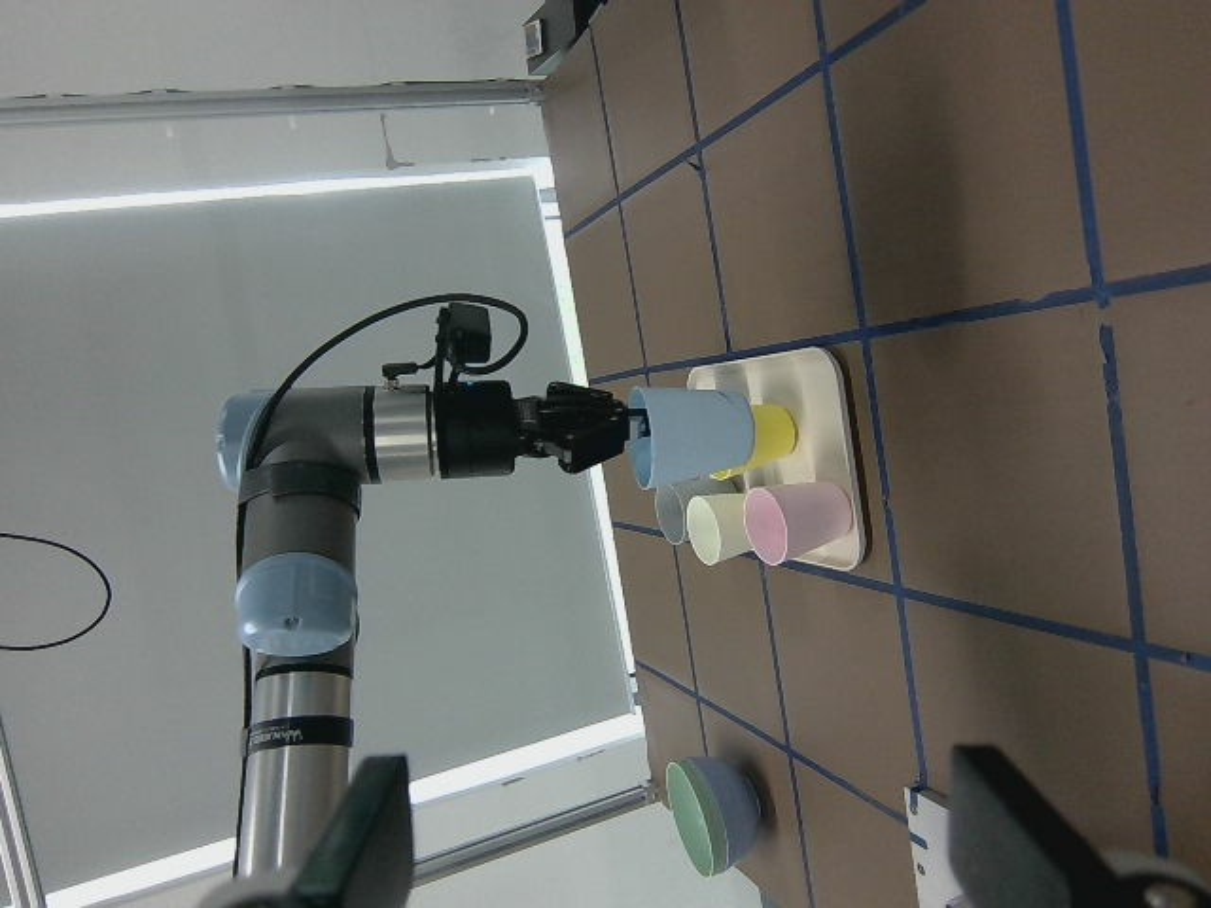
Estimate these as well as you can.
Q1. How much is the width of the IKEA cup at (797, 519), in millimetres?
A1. Approximately 64 millimetres

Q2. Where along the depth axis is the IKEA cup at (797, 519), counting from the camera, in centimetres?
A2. Approximately 81.5 centimetres

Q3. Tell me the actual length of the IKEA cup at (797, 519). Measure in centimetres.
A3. Approximately 10.0 centimetres

